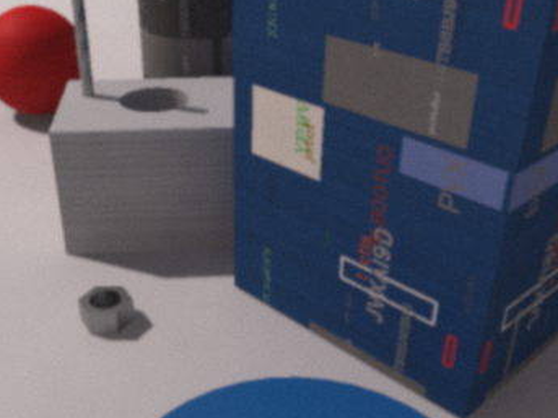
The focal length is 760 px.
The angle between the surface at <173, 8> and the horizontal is 90 degrees.
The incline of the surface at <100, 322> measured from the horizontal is 89 degrees.
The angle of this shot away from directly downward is 62 degrees.
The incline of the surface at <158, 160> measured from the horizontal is 90 degrees.
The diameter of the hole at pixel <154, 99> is 2.8 centimeters.
